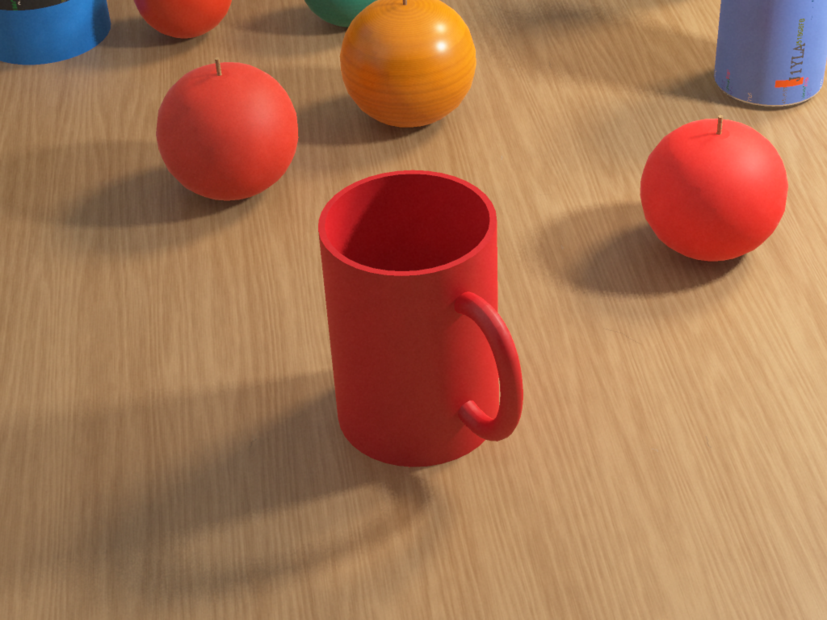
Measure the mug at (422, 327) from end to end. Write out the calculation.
Real span ≈ 13.5 cm
Endpoints: (406, 170), (437, 464)
Span in pixels = √((437 − 406)² + (464 − 170)²) = 296 px
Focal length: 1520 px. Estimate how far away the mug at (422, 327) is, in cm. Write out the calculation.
Depth = focal length × real span / span in pixels = 1520 × 13.5 / 296 = 69.3 cm
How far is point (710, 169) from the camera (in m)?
0.76
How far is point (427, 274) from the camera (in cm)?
62.7
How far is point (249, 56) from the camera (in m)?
0.99
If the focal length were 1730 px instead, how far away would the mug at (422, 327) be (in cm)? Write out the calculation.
Depth = focal length × real span / span in pixels = 1730 × 13.5 / 296 = 78.9 cm
